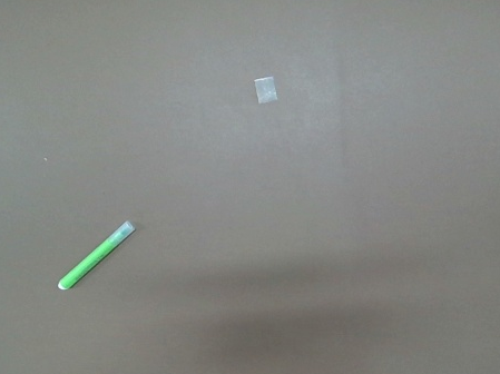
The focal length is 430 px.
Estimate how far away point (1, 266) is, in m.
0.591
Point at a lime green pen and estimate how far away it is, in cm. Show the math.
Position in the image: (94, 257)
Edges: (59, 289), (132, 223)
Apparent size = sqrt((132 - 59)^2 + (289 - 223)^2) = 98 px
Real size ≈ 13.8 cm
Distance from the camera = focal length * real size / apparent size = 430 * 13.8 / 98 = 60.6 cm
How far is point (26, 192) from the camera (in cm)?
57.4
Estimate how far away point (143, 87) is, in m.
0.549
